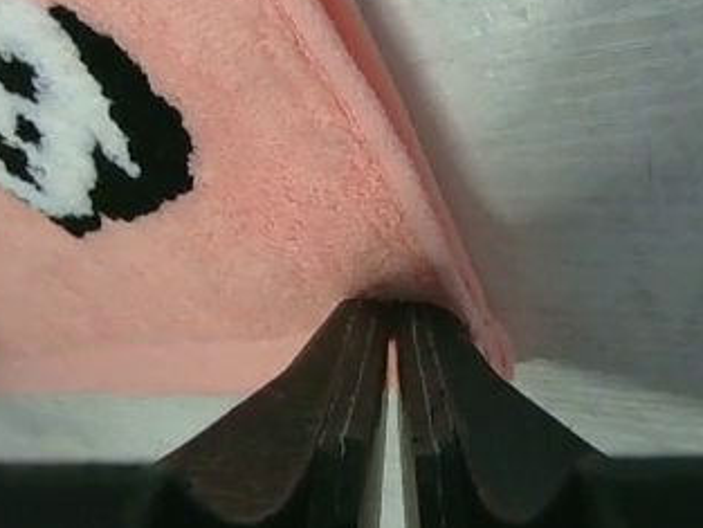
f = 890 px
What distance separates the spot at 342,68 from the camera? The depth is 11.7 cm.
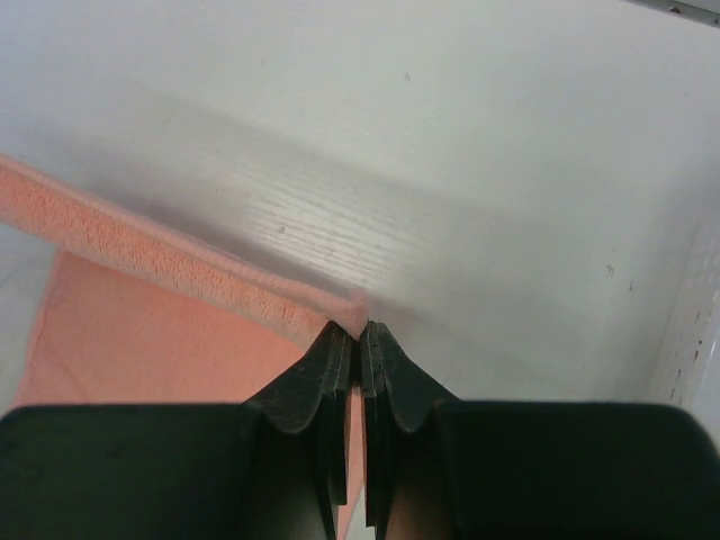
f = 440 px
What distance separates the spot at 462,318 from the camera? The depth is 28.5 cm.
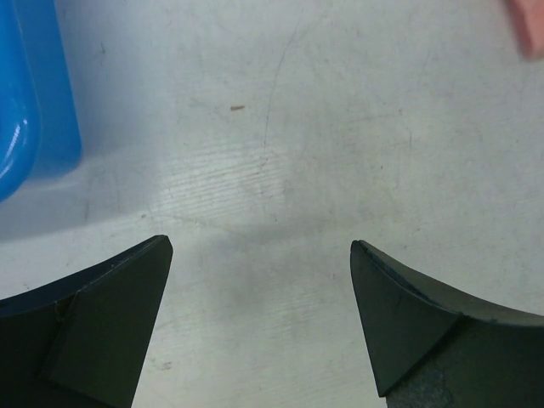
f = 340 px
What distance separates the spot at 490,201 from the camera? The depth is 30.6 cm.
